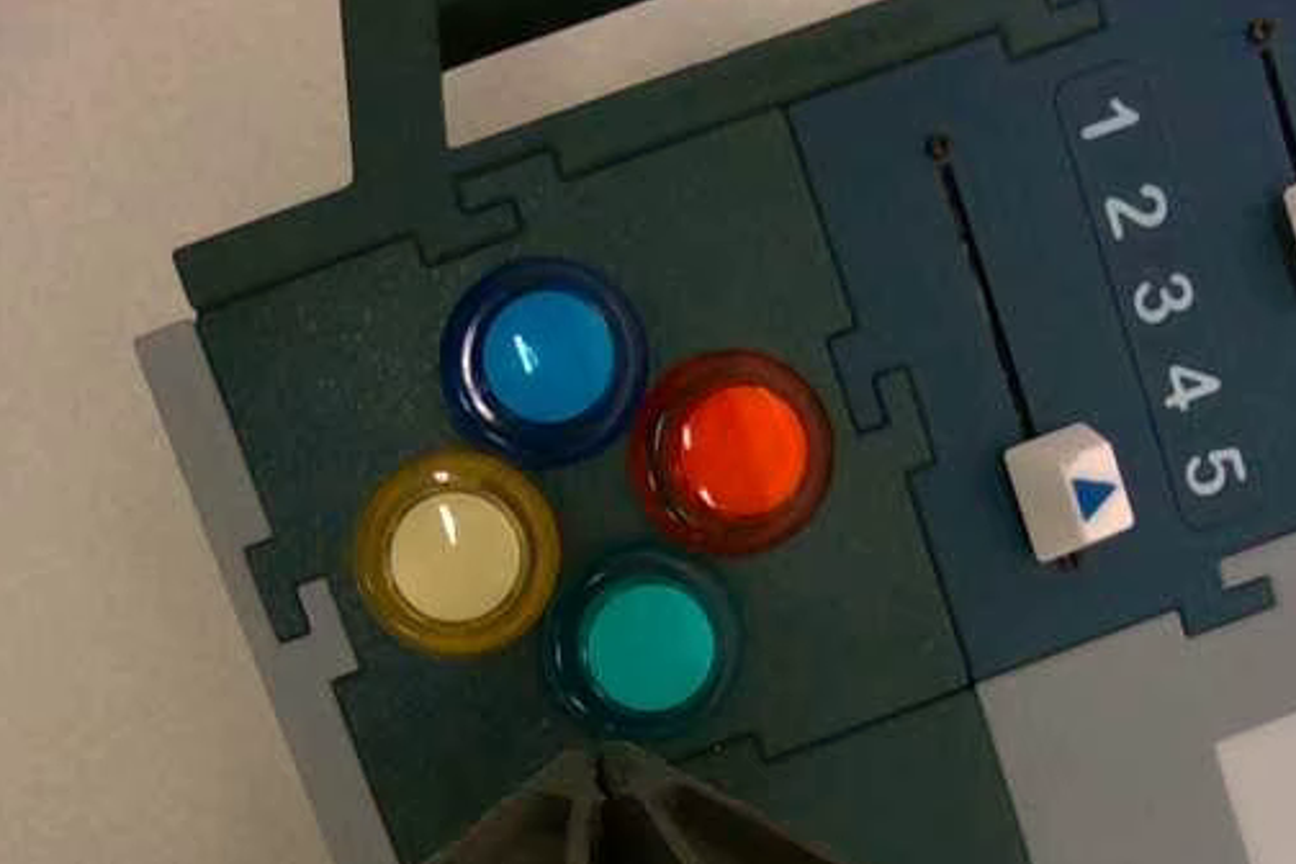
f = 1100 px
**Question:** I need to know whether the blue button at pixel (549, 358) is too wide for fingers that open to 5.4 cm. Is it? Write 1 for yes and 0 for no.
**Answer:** 0

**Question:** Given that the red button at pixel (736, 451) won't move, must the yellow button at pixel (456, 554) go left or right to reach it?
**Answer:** right

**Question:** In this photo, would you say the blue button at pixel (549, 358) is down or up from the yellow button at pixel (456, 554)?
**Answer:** up

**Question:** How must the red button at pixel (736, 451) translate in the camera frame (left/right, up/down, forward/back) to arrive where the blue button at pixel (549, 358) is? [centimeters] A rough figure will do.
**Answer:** 3 cm left, 1 cm up and 0 cm back

